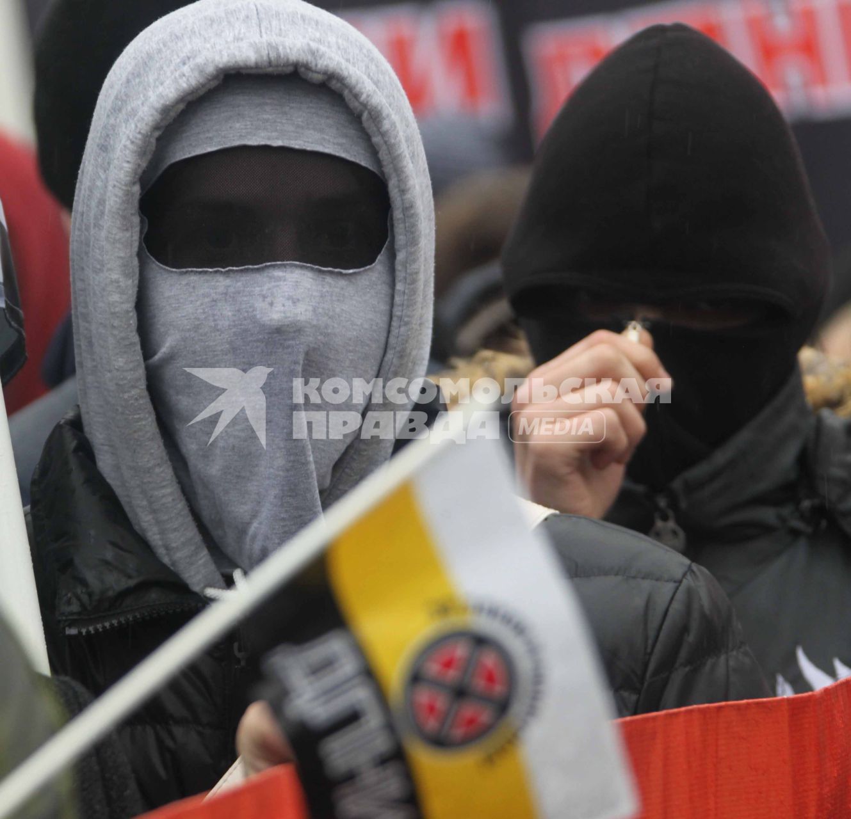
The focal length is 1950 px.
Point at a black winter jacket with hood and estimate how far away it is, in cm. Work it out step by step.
Pixel: (209, 700)
Endpoints: (45, 608), (745, 644)
Size in the image = sqrt((745 - 45)^2 + (644 - 608)^2) = 701 px
Actual size ≈ 44.9 cm
Distance from the camera = focal length * actual size / size in the image = 1950 * 44.9 / 701 = 124.9 cm
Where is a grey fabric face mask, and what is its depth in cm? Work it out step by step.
Pixel: (260, 315)
Endpoints: (246, 567), (273, 80)
Size in the image = sqrt((273 - 246)^2 + (567 - 80)^2) = 488 px
Actual size ≈ 33.6 cm
Distance from the camera = focal length * actual size / size in the image = 1950 * 33.6 / 488 = 134.3 cm
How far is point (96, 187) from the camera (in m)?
1.351
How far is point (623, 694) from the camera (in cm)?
119.3
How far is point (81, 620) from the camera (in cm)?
125.2
